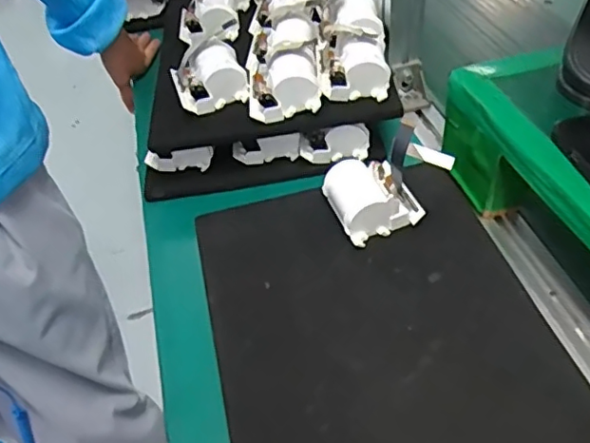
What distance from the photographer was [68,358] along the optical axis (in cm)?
69.7

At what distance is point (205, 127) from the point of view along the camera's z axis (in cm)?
59.4

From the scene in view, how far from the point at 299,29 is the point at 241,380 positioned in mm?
385

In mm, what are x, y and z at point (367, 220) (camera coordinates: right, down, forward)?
(64, -1, 516)

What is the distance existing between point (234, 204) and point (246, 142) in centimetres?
6.9

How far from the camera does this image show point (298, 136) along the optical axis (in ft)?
1.949

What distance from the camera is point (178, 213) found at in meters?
0.588

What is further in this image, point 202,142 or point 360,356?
point 202,142

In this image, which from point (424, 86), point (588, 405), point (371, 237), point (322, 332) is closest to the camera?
point (588, 405)

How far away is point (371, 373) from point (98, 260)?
1.260 metres

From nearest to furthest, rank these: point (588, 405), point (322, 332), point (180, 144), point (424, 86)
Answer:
point (588, 405), point (322, 332), point (180, 144), point (424, 86)

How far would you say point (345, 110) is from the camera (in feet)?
1.910

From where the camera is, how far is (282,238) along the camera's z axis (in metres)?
0.530

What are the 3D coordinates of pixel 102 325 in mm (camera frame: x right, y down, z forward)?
(-257, 139, 775)

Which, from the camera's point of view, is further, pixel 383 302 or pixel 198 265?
pixel 198 265

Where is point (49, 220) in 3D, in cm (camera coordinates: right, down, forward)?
(-27.0, -0.2, 64.0)

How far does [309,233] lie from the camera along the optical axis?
529 millimetres

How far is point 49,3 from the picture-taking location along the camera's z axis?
68.2cm

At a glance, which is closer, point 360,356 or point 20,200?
point 360,356

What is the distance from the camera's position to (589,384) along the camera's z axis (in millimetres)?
410

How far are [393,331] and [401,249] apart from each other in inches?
3.34

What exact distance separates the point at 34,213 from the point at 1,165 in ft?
0.208

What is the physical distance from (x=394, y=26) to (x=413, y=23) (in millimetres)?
22
